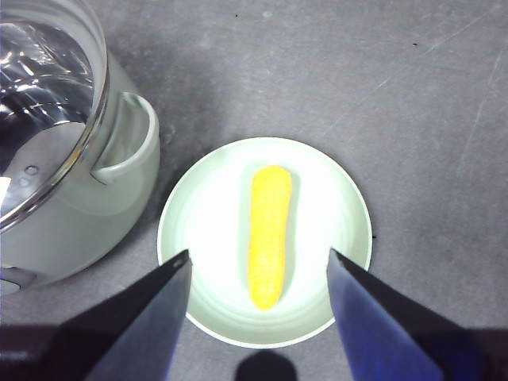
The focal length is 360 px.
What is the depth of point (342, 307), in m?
0.113
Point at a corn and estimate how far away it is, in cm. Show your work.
Pixel: (268, 237)
Endpoints: (262, 309), (273, 166)
Span in the image = √((273 − 262)² + (309 − 166)²) = 143 px
Physical span ≈ 13.1 cm
Distance = focal length × physical span ÷ span in the image = 360 × 13.1 ÷ 143 = 33.0 cm
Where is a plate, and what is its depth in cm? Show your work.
Pixel: (190, 215)
Endpoints: (220, 147), (313, 335)
Span in the image = √((313 − 220)² + (335 − 147)²) = 210 px
Physical span ≈ 19.8 cm
Distance = focal length × physical span ÷ span in the image = 360 × 19.8 ÷ 210 = 33.9 cm
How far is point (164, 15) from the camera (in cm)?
47.5
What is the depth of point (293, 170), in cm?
37.1
